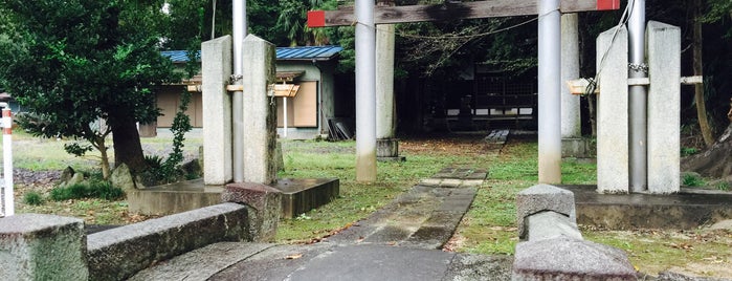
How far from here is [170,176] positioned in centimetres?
1015

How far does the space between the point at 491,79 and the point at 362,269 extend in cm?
2472

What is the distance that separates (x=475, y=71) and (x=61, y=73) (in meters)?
21.1

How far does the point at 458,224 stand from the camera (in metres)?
6.52

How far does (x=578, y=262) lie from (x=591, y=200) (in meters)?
4.24

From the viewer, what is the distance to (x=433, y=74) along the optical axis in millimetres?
24016

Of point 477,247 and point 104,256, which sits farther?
point 477,247

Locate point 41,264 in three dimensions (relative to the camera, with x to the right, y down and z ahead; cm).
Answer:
(-164, 63, 290)

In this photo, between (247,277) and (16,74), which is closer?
(247,277)

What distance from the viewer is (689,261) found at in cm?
482

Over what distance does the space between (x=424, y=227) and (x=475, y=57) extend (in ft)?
63.7

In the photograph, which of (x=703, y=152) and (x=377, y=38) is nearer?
(x=703, y=152)

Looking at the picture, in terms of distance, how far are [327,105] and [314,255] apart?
773 inches

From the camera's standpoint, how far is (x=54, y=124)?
8.88 meters

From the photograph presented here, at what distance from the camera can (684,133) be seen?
15492 millimetres

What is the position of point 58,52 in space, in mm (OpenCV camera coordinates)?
(-4585, -1302, 8570)

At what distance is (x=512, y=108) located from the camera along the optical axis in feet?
89.1

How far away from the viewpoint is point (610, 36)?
686cm

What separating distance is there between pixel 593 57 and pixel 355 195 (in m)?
12.1

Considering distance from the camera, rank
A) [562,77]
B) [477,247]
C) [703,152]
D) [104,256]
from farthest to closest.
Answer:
1. [562,77]
2. [703,152]
3. [477,247]
4. [104,256]

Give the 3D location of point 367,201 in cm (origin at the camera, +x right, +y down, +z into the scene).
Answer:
(2, 90, 841)

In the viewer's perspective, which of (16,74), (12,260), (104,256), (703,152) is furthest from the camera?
(703,152)

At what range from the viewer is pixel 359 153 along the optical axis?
10.3 metres
